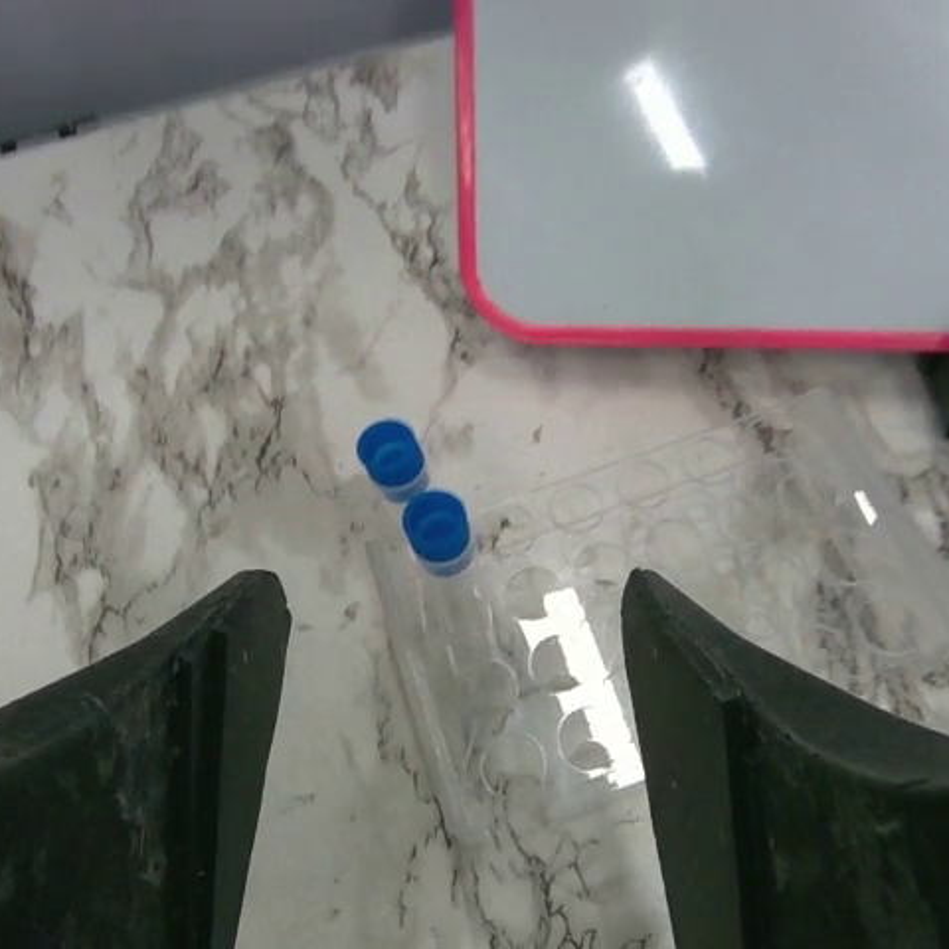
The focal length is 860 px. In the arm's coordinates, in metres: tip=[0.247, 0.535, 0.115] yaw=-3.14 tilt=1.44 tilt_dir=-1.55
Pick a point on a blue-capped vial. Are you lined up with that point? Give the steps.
Blue-capped vial: pixel (392, 453)
Where the gripper would land if lowered vertically: (492, 741)
Error right in the image ≈ -0.013 m
Error up in the image ≈ 0.033 m
Image right, in the arm's axes = (cos(yaw), sin(yaw)) = (cos(-3.14), sin(-3.14)) = (-1.000, -0.002)
Image up, in the arm's axes = (-sin(yaw), cos(yaw)) = (0.002, -1.000)
Move = error right × image right + error up × image up = -0.013 × (-1.000, -0.002) + 0.033 × (0.002, -1.000) = (0.013, -0.033) m
Target = tip + move = (0.247, 0.535) + (0.013, -0.033) = (0.260, 0.502) m
Length of the move = √(0.013² + (-0.033)²) = 0.035 m
Lined up (within 0.02 m)? 0.035 ≥ 0.02, so no
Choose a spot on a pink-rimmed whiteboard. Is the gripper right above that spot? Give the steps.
Pink-rimmed whiteboard: pixel (770, 172)
Where the gripper would land if lowered vertically: (492, 741)
Error right in the image ≈ 0.086 m
Error up in the image ≈ 0.142 m
Image right, in the arm's axes = (cos(yaw), sin(yaw)) = (cos(-3.14), sin(-3.14)) = (-1.000, -0.002)
Image up, in the arm's axes = (-sin(yaw), cos(yaw)) = (0.002, -1.000)
Move = error right × image right + error up × image up = 0.086 × (-1.000, -0.002) + 0.142 × (0.002, -1.000) = (-0.086, -0.142) m
Target = tip + move = (0.247, 0.535) + (-0.086, -0.142) = (0.161, 0.393) m
Length of the move = √((-0.086)² + (-0.142)²) = 0.166 m
Lined up (within 0.02 m)? 0.166 ≥ 0.02, so no
